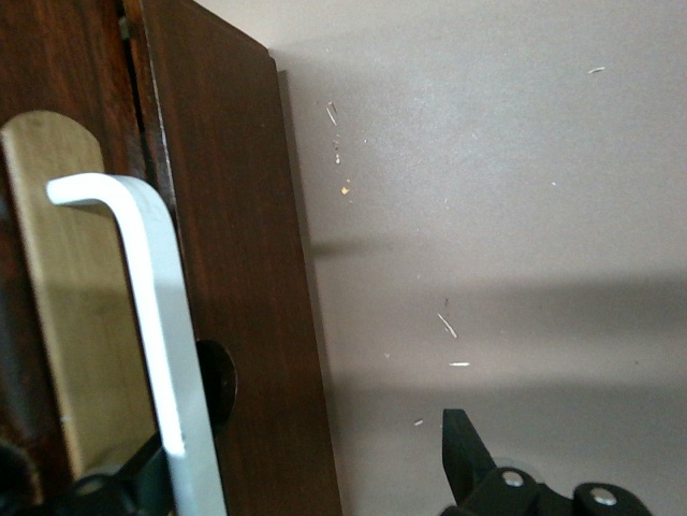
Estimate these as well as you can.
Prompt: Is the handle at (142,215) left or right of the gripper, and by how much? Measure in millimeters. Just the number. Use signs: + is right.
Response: -47

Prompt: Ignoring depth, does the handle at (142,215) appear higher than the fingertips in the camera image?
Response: yes

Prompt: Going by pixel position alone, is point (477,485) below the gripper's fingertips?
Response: yes

